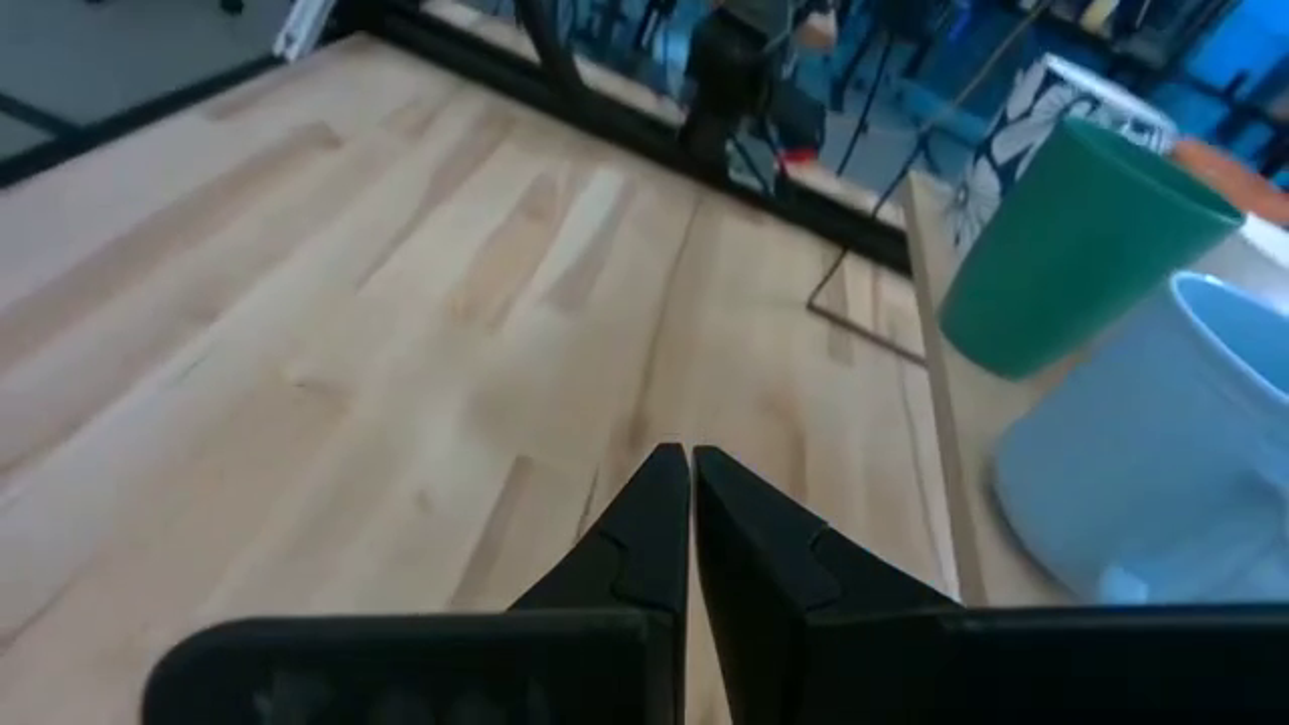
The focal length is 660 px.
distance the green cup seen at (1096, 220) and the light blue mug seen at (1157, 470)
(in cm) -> 11.7 cm
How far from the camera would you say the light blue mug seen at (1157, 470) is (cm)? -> 18.0 cm
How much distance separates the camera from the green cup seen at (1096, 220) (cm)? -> 25.2 cm
